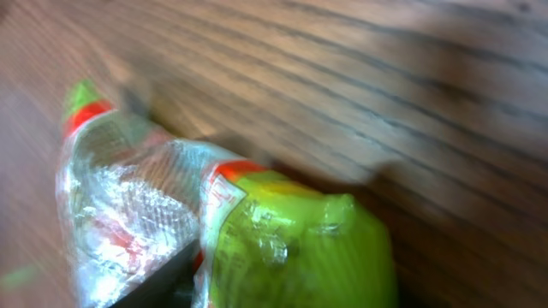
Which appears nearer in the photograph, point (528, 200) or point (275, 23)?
point (528, 200)

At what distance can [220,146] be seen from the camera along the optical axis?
115 millimetres

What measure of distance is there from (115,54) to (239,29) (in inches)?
3.04

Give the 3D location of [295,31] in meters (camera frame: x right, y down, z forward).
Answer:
(0.008, -0.041, 0.093)

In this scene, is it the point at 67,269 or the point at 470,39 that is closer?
the point at 470,39

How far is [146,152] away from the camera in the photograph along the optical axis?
4.40 inches

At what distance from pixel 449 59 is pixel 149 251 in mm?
114

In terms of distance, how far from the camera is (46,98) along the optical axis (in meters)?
0.182

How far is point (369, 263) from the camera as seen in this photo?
67 mm

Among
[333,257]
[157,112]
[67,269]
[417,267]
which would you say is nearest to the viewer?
[333,257]

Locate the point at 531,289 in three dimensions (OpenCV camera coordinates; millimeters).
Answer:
(69, 36, 73)

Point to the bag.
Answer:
(282,248)

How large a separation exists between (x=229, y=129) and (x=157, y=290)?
66 mm

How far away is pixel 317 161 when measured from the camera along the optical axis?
3.80 inches

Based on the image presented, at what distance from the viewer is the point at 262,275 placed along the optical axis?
68 mm

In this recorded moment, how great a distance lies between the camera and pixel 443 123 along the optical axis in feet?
0.252

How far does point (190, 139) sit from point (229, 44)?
0.044 metres

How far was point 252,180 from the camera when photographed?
0.081m
